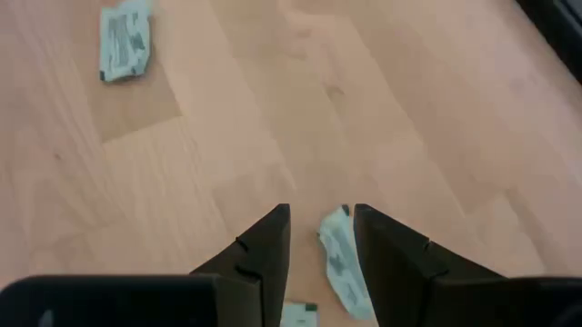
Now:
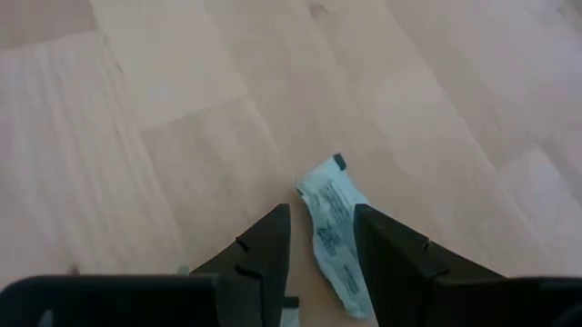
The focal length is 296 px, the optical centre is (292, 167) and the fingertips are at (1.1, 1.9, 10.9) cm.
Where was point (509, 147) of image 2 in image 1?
[478, 196]
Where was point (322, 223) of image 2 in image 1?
[333, 255]
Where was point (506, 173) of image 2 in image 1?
[474, 216]
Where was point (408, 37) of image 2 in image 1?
[403, 109]
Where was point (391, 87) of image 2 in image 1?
[387, 151]
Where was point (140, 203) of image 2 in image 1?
[214, 239]
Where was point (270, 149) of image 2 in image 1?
[298, 202]
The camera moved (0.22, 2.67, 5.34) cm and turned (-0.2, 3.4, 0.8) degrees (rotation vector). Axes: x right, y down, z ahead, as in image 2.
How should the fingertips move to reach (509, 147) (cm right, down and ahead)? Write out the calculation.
Same point in image 1: (478, 196)
Lens distortion: small
Corrected for the turn = (478, 196) rotated by (0.2, -3.4, -0.8) degrees = (455, 192)
Disparity in x = 455 - 509 = -54 px
Pixels from centre = 455 - 292 = 163 px
Depth = (focal length × move right - pixels from centre × move ahead) / disparity = (296 × 0.22 - 163 × 5.34) / (-54) = (65.12 - 870.42) / (-54) = -805.3 / (-54) = 14.9 cm
Right of the camera ≈ 11.1 cm
Down from the camera ≈ -1.0 cm
From the fingertips = (right, down, depth) - fingertips = (11.1, -1.0, 14.9) - (1.1, 1.9, 10.9) = (10.0, -2.9, 4.0) cm
Is that point where the fingertips would close? no
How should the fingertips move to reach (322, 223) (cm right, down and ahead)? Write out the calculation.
Same point in image 1: (333, 255)
Lens distortion: small
Corrected for the turn = (333, 255) rotated by (0.2, -3.4, -0.8) degrees = (316, 253)
Disparity in y = 253 - 223 = 30 px
Pixels from centre = 253 - 167 = 86 px
Depth = (focal length × move down - pixels from centre × move ahead) / disparity = (296 × 2.67 - 86 × 5.34) / 30 = (790.32 - 459.24) / 30 = 331.08 / 30 = 11.0 cm
Right of the camera = (x - centre x) × depth / focal length = (322 - 292) × 11.0 / 296 = 1.1 cm
Down from the camera = (y - centre y) × depth / focal length = (223 - 167) × 11.0 / 296 = 2.1 cm
From the fingertips = (right, down, depth) - fingertips = (1.1, 2.1, 11.0) - (1.1, 1.9, 10.9) = (0.0, 0.2, 0.1) cm
Is that point where the fingertips would close? yes
